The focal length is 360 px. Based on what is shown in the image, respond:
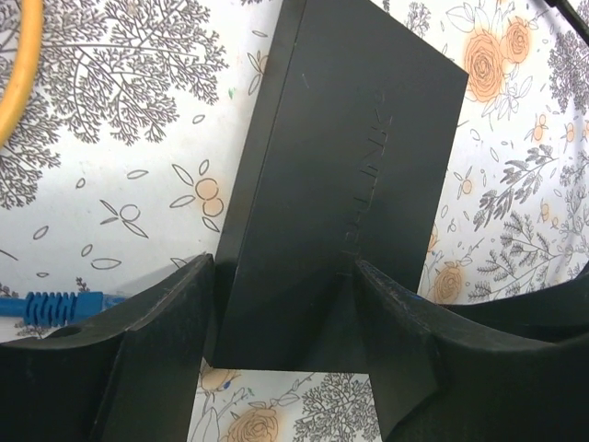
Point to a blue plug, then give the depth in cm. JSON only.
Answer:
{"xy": [55, 305], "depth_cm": 11.6}

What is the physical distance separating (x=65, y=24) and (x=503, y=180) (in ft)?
0.861

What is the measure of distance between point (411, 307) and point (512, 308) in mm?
94

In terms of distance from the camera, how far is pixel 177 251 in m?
0.147

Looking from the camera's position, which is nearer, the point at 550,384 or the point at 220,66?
the point at 550,384

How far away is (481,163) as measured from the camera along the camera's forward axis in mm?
235

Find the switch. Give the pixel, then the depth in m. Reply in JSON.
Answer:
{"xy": [350, 166], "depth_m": 0.153}

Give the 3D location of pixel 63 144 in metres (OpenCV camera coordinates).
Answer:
(-0.078, -0.028, 0.124)

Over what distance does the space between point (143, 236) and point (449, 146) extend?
0.150 m

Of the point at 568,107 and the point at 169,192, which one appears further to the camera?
the point at 568,107

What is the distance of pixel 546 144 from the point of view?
271 millimetres

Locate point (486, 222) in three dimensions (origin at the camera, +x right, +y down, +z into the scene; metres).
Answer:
(0.135, -0.001, 0.244)

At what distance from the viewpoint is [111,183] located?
0.436 ft

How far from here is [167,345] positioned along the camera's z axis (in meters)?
0.095

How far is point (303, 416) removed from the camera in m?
0.185

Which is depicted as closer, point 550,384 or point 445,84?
point 550,384

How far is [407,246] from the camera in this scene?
0.173 meters

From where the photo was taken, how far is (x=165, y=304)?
9.5cm

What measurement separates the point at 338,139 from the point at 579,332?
0.111 metres
